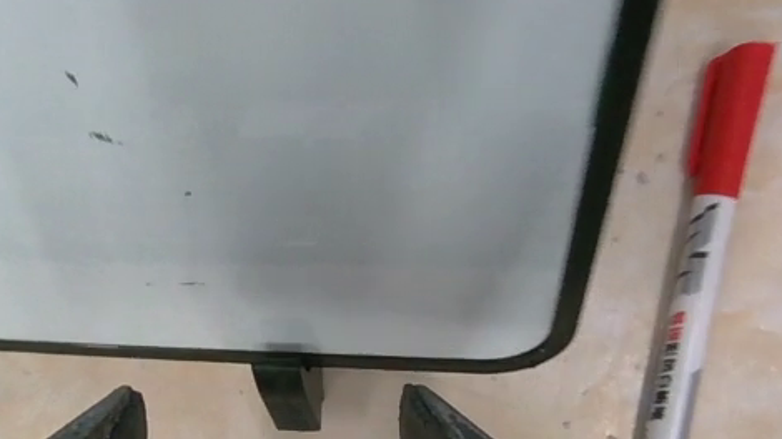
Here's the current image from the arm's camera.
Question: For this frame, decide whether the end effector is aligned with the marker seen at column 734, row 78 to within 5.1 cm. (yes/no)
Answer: no

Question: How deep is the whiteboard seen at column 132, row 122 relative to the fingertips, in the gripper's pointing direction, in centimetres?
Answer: 2.9 cm

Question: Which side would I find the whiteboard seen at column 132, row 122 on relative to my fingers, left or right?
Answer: left

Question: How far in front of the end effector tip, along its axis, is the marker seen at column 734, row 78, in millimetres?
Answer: 86 mm

